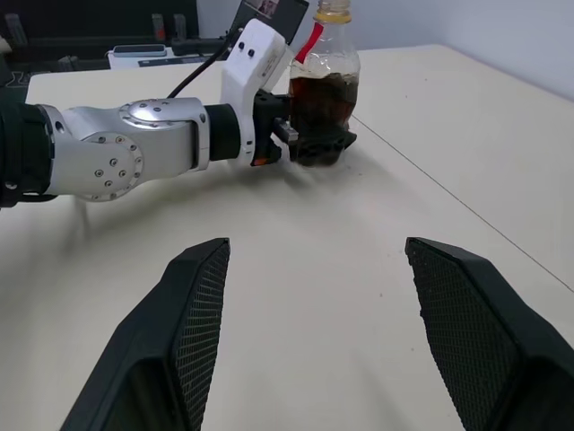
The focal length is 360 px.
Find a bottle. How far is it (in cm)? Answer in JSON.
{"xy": [324, 84], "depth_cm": 31.5}
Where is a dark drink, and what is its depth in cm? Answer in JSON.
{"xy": [324, 102], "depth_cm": 32.4}
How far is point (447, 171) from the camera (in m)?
0.388
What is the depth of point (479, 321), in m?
0.068
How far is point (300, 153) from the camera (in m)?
0.348
